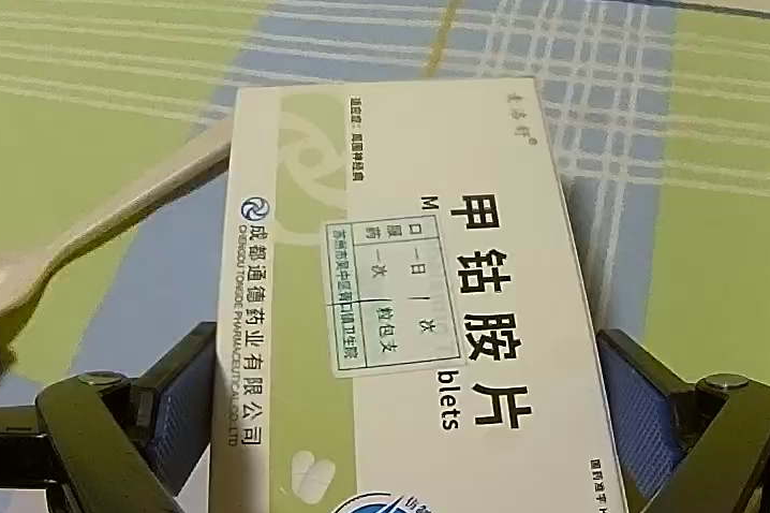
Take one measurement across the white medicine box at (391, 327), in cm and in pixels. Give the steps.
Physical size: about 6.4 cm
Endpoints: (218, 322), (593, 333)
Size in pixels = sqrt((593 - 218)^2 + (333 - 322)^2) = 375 px
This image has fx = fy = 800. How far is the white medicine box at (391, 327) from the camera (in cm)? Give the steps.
Distance = focal length * physical size / size in pixels = 800 * 6.4 / 375 = 13.7 cm
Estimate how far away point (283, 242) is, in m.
0.144
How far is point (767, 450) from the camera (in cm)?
7.8
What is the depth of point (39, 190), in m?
0.248
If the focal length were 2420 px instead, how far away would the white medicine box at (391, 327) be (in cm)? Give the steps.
Distance = focal length * physical size / size in pixels = 2420 * 6.4 / 375 = 41.3 cm
